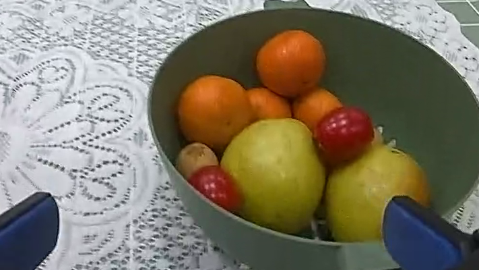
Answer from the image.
### Which thirds line would the small red fruit near (344,131) have to cross the centre of the frame to reach: right or left?
left

### Within the frame, could more equal-width items be lined up side by side to the right of the small red fruit near (344,131) than to its left?
no

### If someone looks at a mirrored copy of this photo, which side, left or right, should they search for the green bowl near (382,70)?
left

